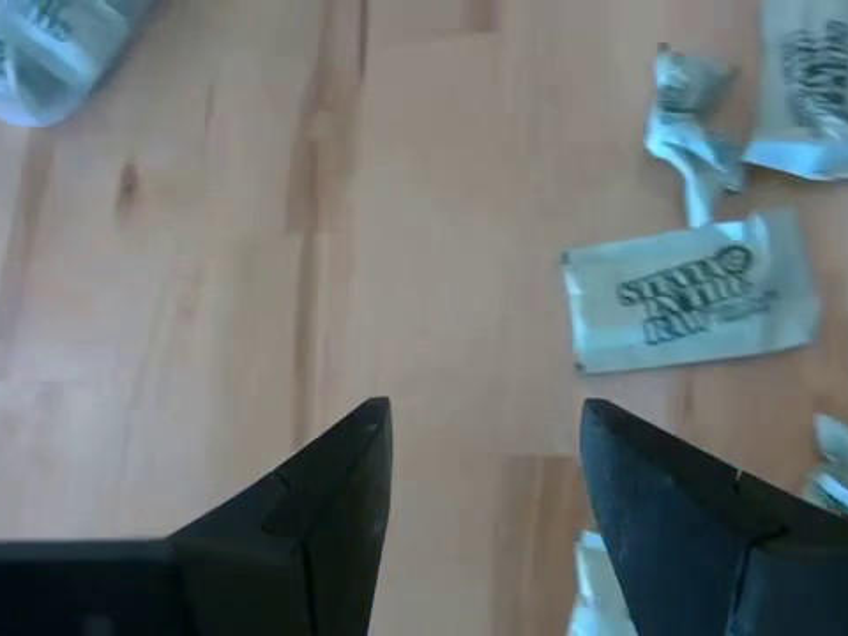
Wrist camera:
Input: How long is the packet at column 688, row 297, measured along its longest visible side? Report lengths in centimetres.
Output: approx. 5.9 centimetres
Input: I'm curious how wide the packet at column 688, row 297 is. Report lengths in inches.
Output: approx. 1.3 inches
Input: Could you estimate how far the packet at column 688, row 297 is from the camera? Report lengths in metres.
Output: approx. 0.144 metres
